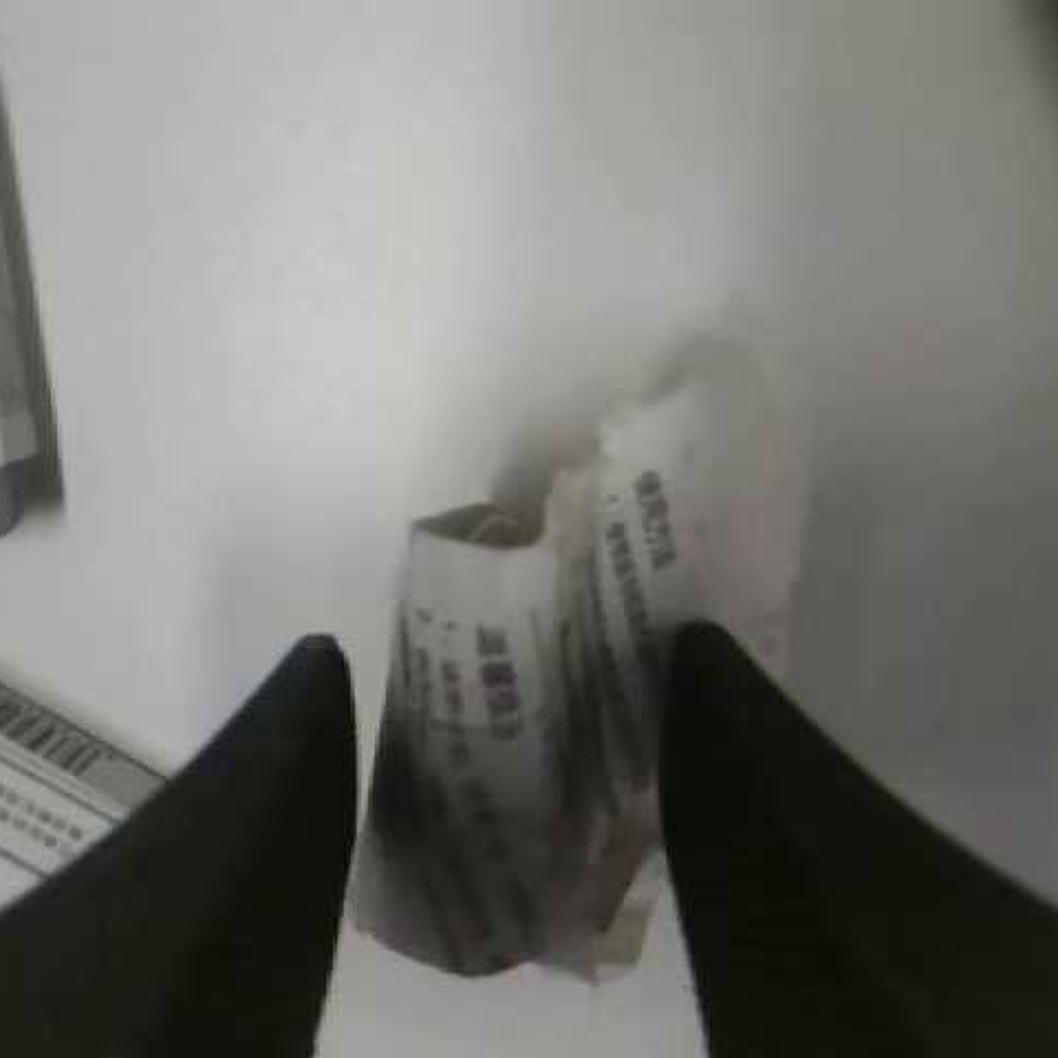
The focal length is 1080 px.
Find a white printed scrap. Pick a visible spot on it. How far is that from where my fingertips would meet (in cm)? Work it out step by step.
Where the fingertips would meet: at (512, 715), depth ≈ 12.1 cm
White printed scrap: at (514, 825), depth ≈ 10.4 cm
Forward = object depth − fingertip depth = 10.4 − 12.1 = -1.7 cm
Right of the fingertips ≈ 0.0 cm
Down from the fingertips ≈ 0.7 cm
Straight-line distance = √(forward² + right² + down²) = √((-1.7)² + 0.0² + 0.7²) = 1.8 cm
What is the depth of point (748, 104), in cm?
12.6
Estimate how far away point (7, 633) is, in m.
0.14
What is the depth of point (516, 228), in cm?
13.0
